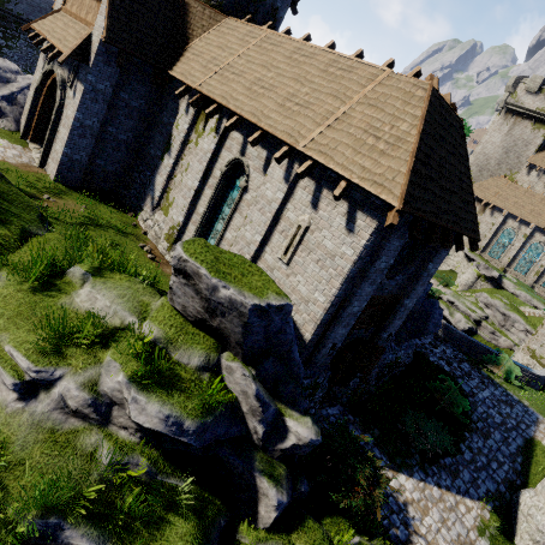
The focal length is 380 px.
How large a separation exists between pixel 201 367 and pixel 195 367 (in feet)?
0.41

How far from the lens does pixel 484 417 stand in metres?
16.9

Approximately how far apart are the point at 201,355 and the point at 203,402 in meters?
0.97

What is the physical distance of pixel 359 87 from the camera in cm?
1086

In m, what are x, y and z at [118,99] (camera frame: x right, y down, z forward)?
(-6.24, -7.09, 15.27)

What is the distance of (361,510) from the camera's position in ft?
32.8

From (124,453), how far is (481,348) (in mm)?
20219

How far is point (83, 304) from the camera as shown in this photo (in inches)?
347

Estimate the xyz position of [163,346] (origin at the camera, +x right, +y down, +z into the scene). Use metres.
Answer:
(-2.28, 1.52, 8.43)

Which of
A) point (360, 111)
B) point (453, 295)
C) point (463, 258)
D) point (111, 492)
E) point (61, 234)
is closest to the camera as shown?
point (111, 492)

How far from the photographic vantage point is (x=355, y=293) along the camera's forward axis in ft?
34.0

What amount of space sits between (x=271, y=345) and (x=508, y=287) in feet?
118

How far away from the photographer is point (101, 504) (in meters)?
7.42

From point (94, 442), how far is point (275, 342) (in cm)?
405

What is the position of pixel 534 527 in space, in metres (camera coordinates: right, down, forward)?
(8.86, 8.51, 13.43)

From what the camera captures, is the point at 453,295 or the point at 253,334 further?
the point at 453,295

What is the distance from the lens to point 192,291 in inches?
333

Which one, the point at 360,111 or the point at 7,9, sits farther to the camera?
the point at 7,9

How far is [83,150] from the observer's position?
15.5m

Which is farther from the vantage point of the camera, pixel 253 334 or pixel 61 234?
pixel 61 234

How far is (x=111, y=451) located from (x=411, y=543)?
8803 mm

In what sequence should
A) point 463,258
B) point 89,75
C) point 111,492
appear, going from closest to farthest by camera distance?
point 111,492, point 89,75, point 463,258

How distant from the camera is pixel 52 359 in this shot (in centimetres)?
766
